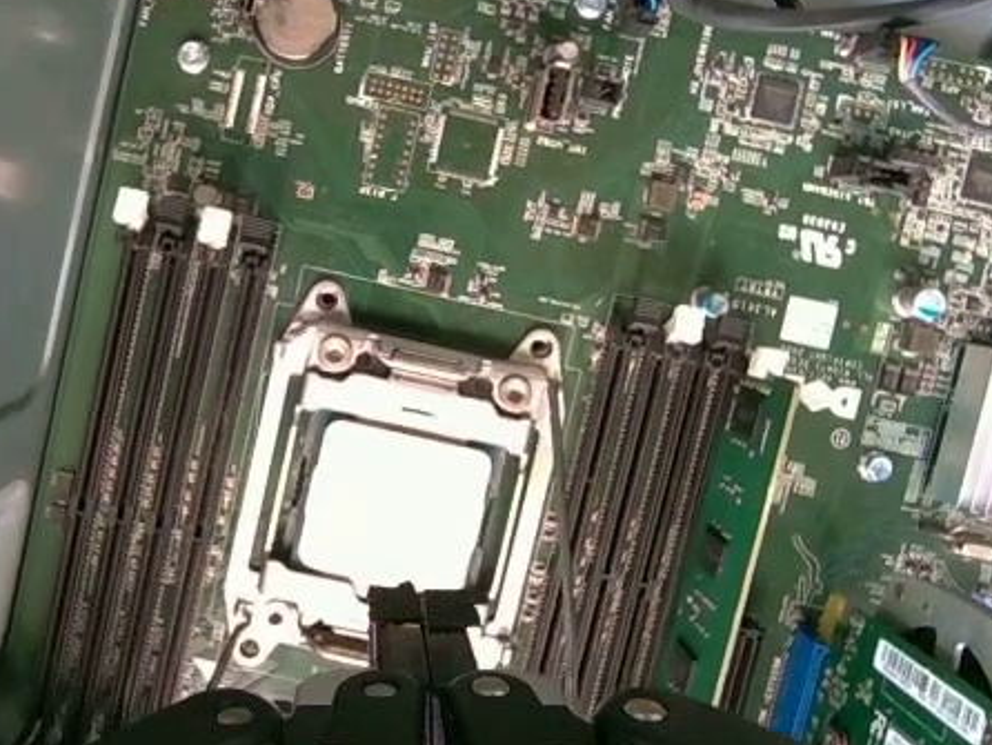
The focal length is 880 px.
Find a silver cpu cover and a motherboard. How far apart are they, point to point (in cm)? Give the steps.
Silver cpu cover: at (403, 459), depth ≈ 21.9 cm
Motherboard: at (581, 308), depth ≈ 22.5 cm
Gap across the image ≈ 5.9 cm
Depth gap = 22.5 - 21.9 = 0.6 cm
Distance = √(gap across the image² + depth gap²) = √(5.9² + 0.6²) = 5.9 cm
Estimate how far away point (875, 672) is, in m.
0.200
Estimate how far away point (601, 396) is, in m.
0.222
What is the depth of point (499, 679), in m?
0.117
